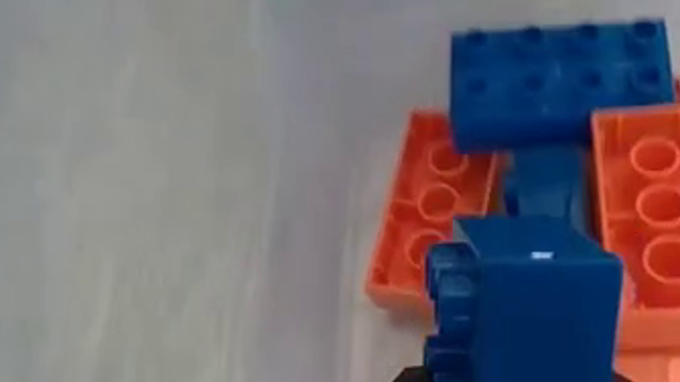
Sanity check: how long is the blue brick located at (538, 76) really in cm?
6.2 cm

The blue brick located at (538, 76) — how wide is it in reality in cm?
3.5 cm

Find the distance between the blue brick located at (538, 76) and the camera. Give it in cm.
18.9 cm

what is distance of the small orange four-stud plastic brick located at (664, 214) to the camera
Give it in cm.
17.2 cm

